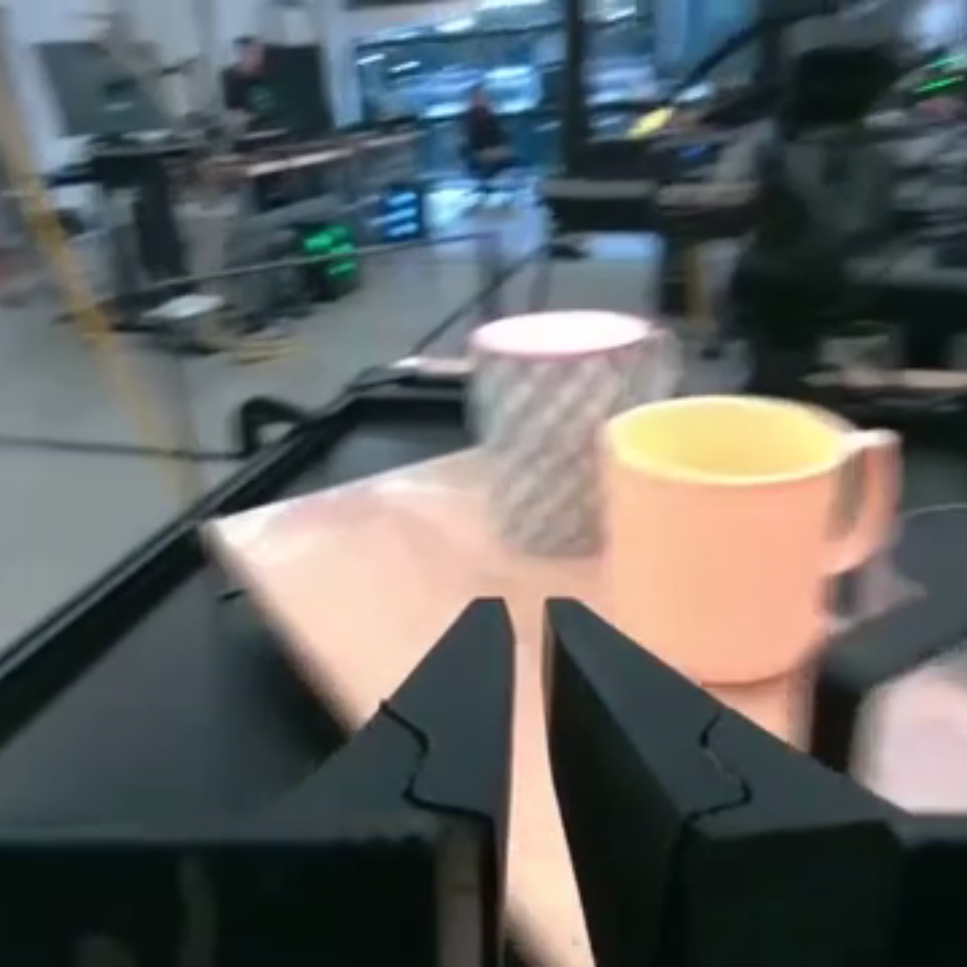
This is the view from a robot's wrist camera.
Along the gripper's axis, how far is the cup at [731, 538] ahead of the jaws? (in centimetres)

17.5cm.

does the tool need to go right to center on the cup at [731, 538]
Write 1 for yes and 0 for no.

1

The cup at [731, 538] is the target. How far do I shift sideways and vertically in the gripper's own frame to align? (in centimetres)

8.5cm to the right / 6.0cm down.

